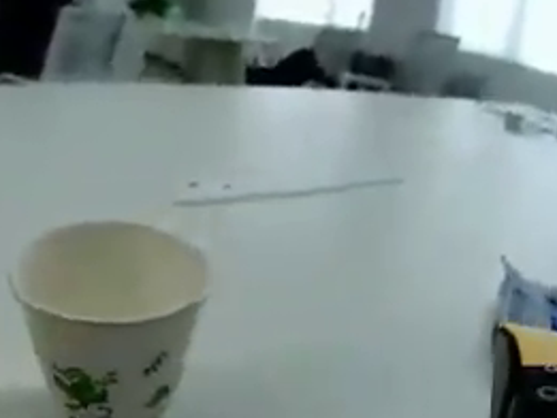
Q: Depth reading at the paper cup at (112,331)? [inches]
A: 5.2
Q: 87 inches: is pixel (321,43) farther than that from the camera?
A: yes
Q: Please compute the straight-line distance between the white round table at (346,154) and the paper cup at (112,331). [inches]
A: 21.3
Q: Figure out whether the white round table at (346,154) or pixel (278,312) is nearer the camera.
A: pixel (278,312)
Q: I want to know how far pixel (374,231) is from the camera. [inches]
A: 16.3
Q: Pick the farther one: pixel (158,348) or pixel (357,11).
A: pixel (357,11)
